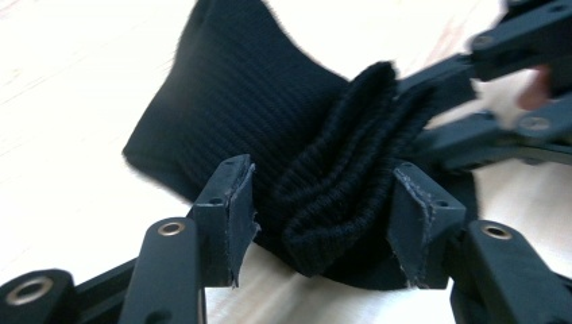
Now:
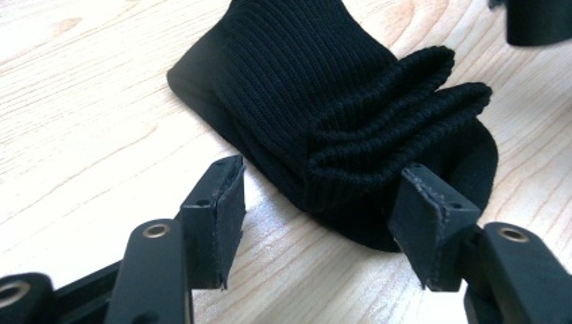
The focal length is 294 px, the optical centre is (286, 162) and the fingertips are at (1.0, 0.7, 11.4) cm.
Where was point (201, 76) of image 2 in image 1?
[160, 147]
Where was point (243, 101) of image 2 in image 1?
[213, 163]
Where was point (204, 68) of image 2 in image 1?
[162, 139]
